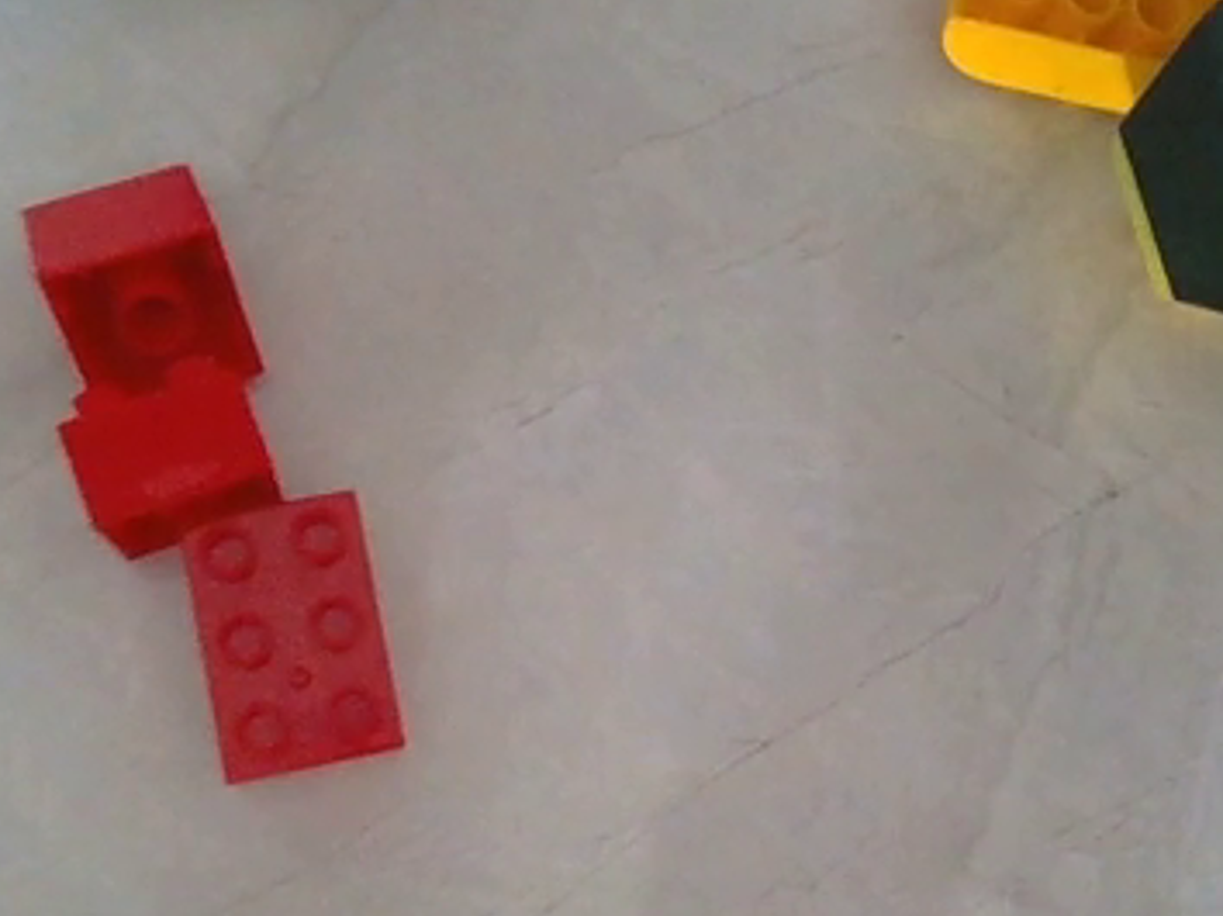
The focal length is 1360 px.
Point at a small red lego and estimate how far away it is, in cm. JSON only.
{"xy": [167, 458], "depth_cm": 22.9}
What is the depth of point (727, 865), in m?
0.267
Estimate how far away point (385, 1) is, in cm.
28.1
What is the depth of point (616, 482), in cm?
27.5
